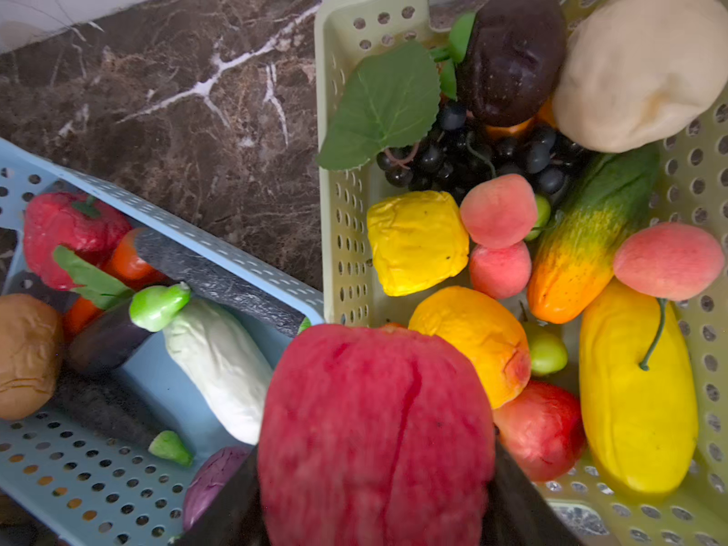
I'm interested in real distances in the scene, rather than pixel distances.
the spot at pixel [290, 514] to the spot at pixel [351, 440] straight line: 18 mm
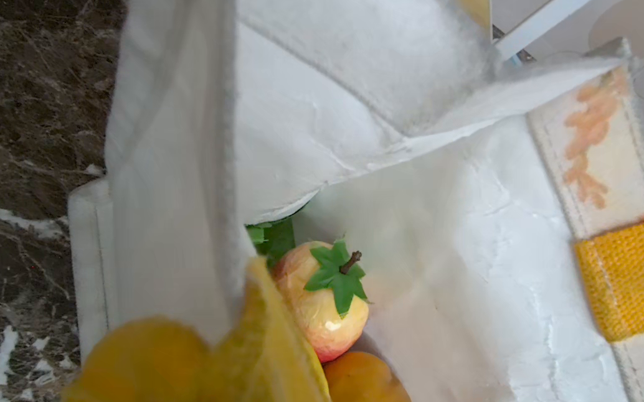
the spot at pixel [591, 277] to the spot at pixel [473, 265] straight line: 45 mm
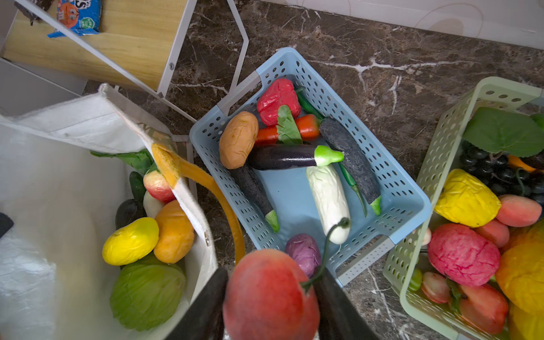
the spot at pixel [445, 66] to the spot at pixel [178, 78] straight line: 523 mm
